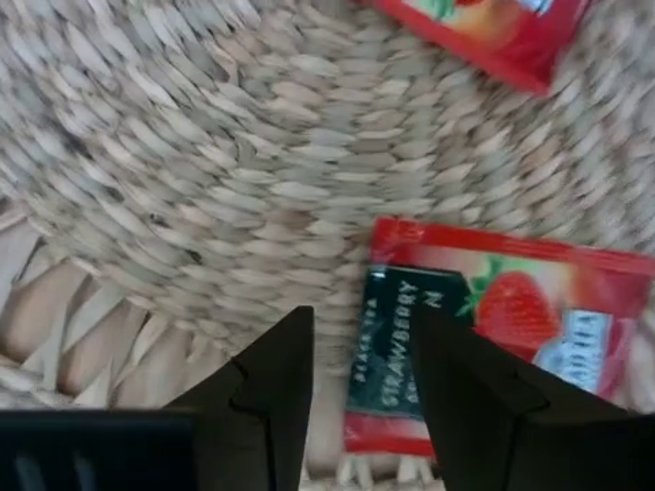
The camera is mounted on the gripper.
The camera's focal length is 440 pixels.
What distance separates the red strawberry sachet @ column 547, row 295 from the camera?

12.5 centimetres

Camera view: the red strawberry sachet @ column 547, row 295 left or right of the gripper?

right

